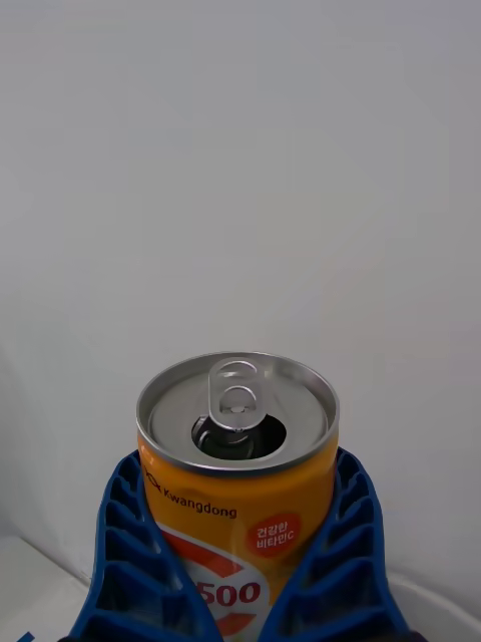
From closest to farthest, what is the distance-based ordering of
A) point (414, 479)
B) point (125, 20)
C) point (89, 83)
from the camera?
point (414, 479)
point (125, 20)
point (89, 83)

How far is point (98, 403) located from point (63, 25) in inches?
15.08

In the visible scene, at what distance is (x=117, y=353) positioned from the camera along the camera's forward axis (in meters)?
0.41

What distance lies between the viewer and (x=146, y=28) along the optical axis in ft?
1.01

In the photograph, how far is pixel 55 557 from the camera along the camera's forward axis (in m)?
0.63

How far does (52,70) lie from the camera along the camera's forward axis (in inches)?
15.04

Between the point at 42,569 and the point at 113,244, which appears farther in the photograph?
the point at 42,569

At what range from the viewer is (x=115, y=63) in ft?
1.10

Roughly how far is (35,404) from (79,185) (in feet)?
1.07

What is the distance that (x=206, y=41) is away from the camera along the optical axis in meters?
0.28

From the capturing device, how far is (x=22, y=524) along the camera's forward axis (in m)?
0.69

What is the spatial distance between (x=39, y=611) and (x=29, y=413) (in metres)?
0.27

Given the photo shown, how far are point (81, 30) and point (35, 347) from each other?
0.36 meters

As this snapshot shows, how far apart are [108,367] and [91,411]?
80 millimetres

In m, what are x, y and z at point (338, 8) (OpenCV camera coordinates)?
(0.057, -0.180, 0.223)

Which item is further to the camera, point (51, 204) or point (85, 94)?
point (51, 204)

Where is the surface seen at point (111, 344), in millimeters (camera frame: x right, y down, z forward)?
(-135, 24, 416)

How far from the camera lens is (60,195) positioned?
1.367 feet

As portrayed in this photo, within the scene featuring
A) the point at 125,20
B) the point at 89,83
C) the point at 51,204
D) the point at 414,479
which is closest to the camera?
the point at 414,479

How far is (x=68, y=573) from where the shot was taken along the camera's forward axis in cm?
59.3

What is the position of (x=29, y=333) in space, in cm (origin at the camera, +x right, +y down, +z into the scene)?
(-27.8, 1.6, 51.8)

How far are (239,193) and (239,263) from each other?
0.05m

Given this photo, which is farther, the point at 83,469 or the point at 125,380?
the point at 83,469
